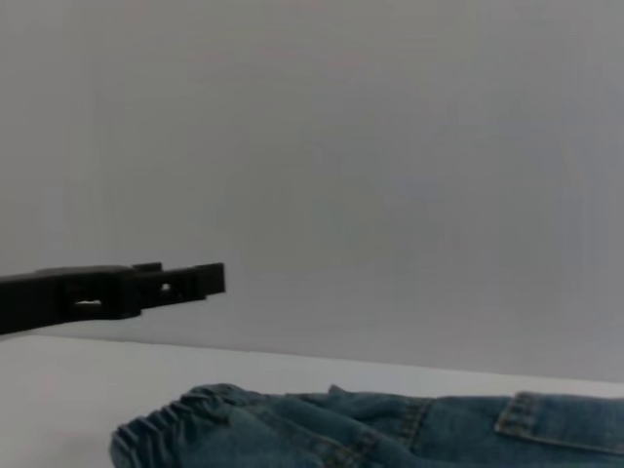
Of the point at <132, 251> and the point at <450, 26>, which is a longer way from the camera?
The point at <132, 251>
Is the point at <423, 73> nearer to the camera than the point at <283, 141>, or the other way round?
The point at <423, 73>
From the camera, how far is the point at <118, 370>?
Roughly 599 millimeters
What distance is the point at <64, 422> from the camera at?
Roughly 480 millimeters
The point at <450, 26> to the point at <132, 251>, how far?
Roughly 411 millimeters
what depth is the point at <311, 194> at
Roughly 549 millimeters
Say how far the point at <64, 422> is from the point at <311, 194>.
Roughly 282 millimeters
